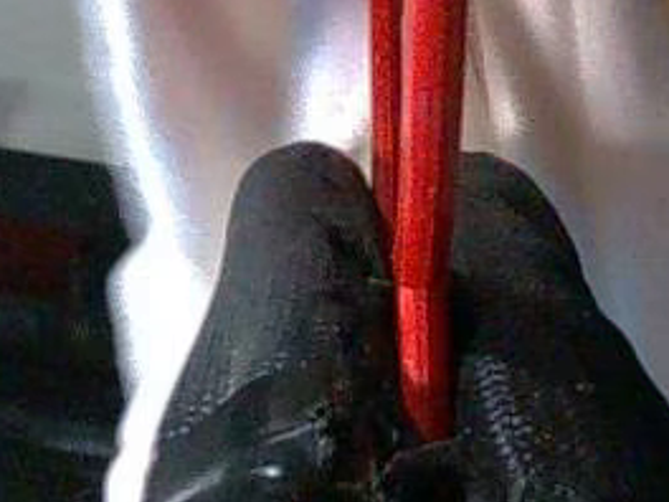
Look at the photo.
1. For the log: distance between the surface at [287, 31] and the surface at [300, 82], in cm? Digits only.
0.6
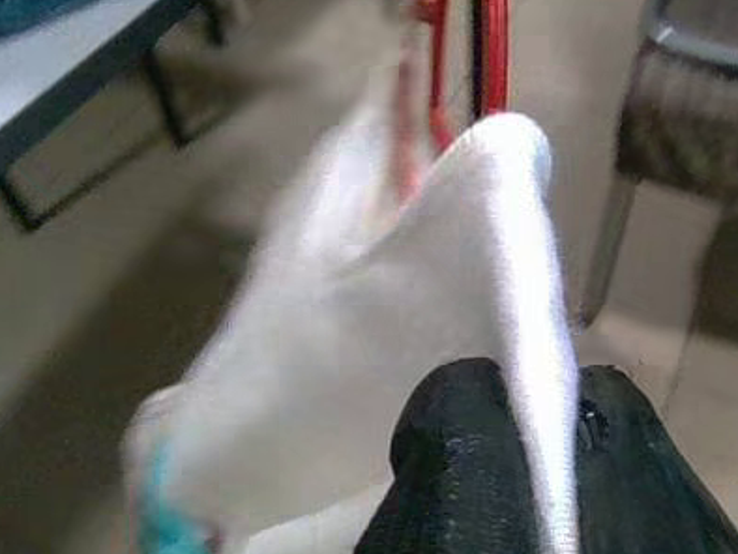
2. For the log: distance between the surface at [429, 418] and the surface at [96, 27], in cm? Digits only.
35.8
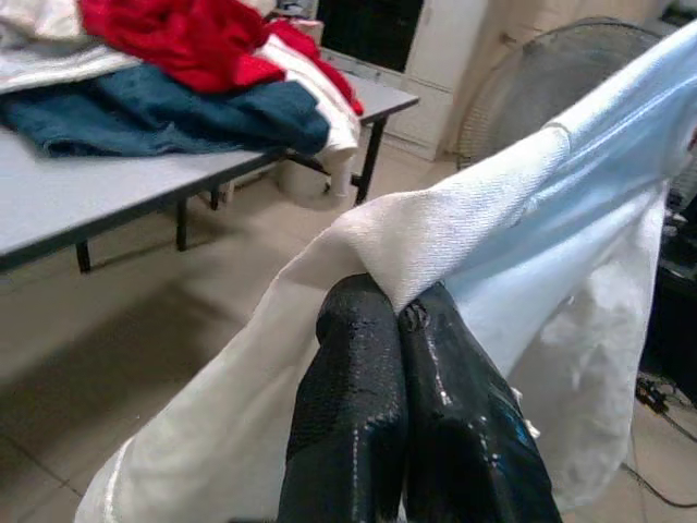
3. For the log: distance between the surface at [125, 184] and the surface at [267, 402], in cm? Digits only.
33.4
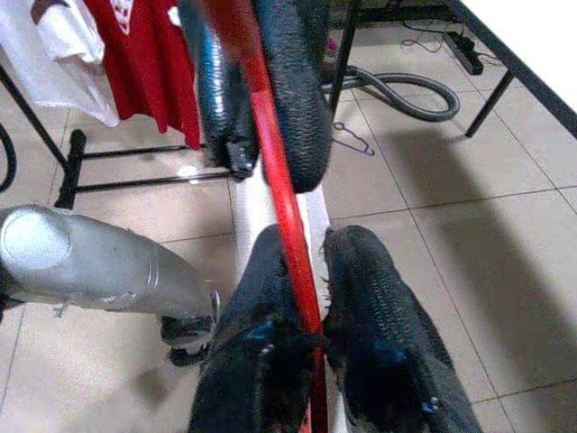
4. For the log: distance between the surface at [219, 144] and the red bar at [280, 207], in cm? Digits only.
1.7
